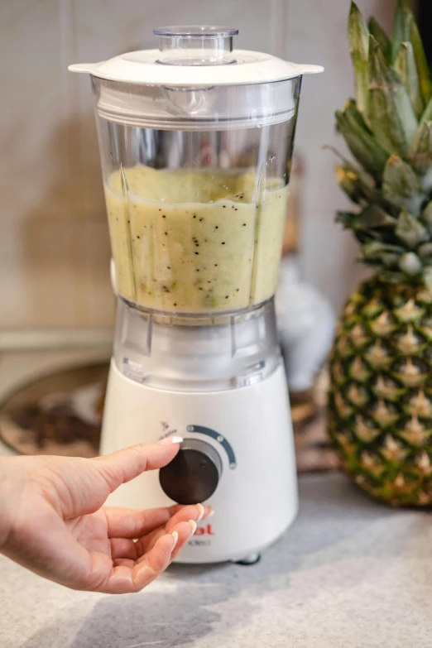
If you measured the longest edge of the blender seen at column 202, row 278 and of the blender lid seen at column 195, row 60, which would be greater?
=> The blender.
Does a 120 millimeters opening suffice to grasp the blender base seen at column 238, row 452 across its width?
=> Nope.
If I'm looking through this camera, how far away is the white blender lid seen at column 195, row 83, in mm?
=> 693 millimeters.
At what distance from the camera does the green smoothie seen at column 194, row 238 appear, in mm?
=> 741 millimeters.
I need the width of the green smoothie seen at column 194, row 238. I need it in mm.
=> 123 millimeters.
